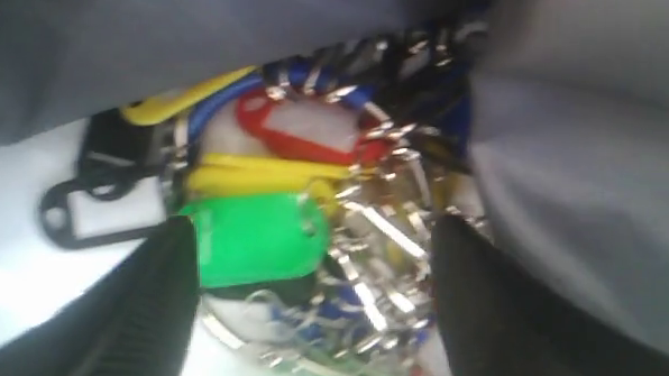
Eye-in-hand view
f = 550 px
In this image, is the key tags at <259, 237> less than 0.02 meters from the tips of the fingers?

No

